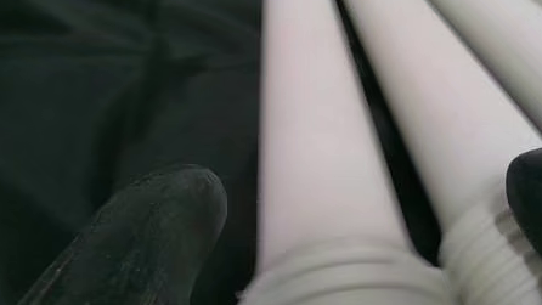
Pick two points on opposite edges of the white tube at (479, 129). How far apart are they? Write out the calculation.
True size ≈ 3.2 cm
Edge pixels: (412, 155), (521, 113)
Size in pixels = √((521 − 412)² + (155 − 113)²) = 117 px
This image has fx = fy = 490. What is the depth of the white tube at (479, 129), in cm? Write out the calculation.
Distance = focal length × true size ÷ size in pixels = 490 × 3.2 ÷ 117 = 13.4 cm
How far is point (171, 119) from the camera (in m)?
0.206
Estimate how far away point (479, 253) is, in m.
0.102
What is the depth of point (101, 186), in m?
0.171
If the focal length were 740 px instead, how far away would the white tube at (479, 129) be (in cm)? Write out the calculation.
Distance = focal length × true size ÷ size in pixels = 740 × 3.2 ÷ 117 = 20.2 cm
